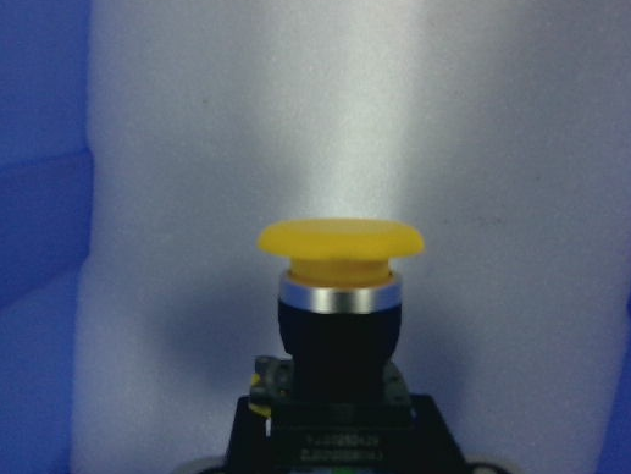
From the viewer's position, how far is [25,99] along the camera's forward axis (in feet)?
0.422

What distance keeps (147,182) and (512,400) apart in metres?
0.137

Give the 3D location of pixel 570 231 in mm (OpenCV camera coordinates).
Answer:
(79, -2, 180)

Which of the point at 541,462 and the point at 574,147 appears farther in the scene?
the point at 541,462

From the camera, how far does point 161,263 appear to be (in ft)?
0.575

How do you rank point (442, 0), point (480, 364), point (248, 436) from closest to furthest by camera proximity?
point (248, 436) → point (442, 0) → point (480, 364)

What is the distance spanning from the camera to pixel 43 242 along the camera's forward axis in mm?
142

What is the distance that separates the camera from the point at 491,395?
0.190 meters

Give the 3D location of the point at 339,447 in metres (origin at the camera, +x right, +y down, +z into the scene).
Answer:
(0.005, 0.048, 0.130)

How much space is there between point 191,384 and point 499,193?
0.378ft

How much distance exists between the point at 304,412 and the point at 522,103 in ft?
0.365

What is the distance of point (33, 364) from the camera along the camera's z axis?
150 mm

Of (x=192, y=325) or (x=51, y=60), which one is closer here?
(x=51, y=60)

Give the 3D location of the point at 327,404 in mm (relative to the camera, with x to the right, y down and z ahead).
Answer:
(3, 38, 130)

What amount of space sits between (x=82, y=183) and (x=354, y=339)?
0.090m

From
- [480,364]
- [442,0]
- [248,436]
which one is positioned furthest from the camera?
[480,364]

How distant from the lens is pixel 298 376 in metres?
0.137

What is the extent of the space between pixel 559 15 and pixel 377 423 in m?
0.127

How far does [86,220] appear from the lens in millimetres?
167

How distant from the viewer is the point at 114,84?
6.47 inches

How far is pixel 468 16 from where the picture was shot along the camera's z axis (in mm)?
166

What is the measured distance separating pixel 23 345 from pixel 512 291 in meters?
0.144

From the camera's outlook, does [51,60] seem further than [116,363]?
No
